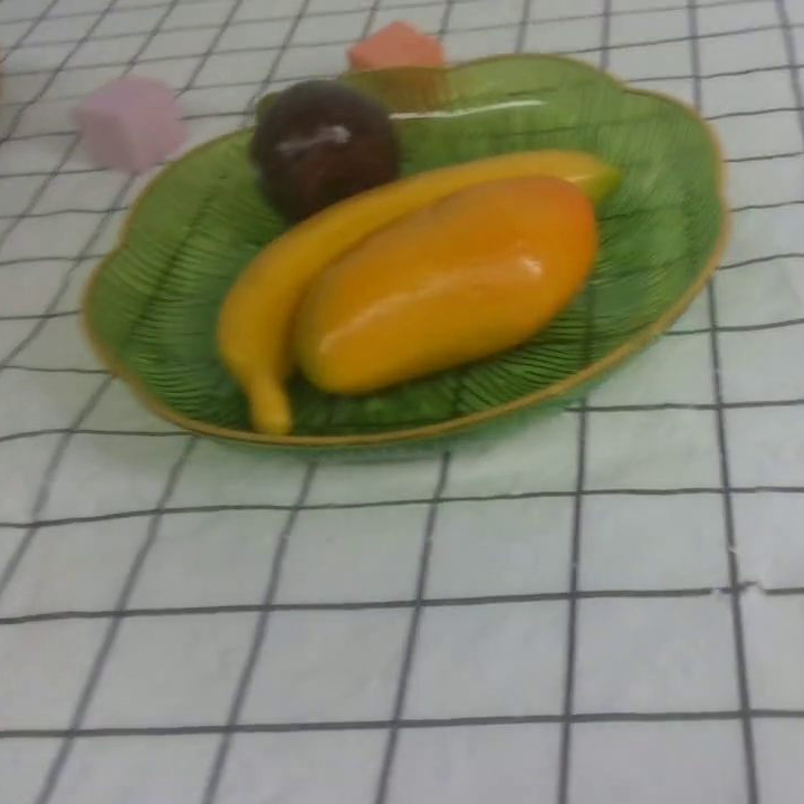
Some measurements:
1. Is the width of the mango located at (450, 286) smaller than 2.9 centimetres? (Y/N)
N
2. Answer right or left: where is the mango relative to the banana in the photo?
right
